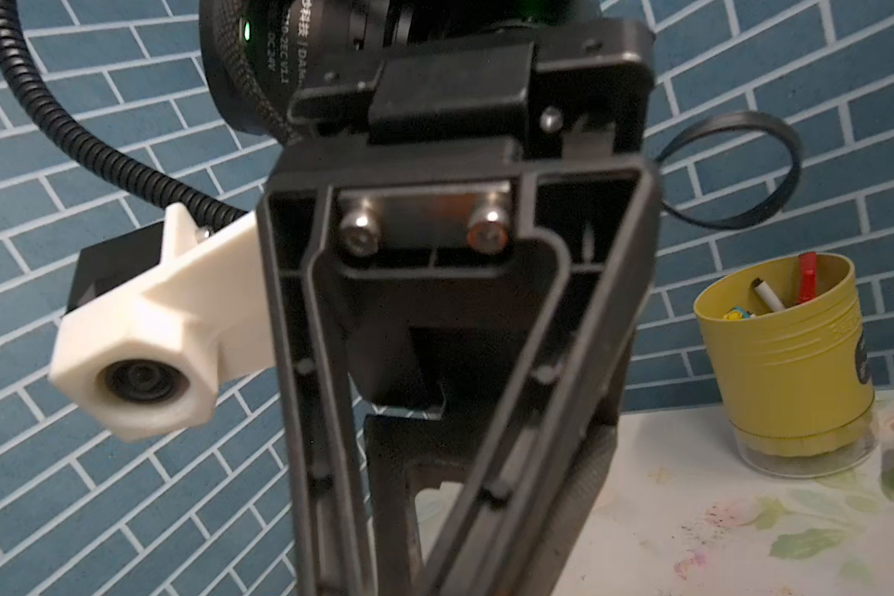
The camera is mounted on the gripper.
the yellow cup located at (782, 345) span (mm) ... 178
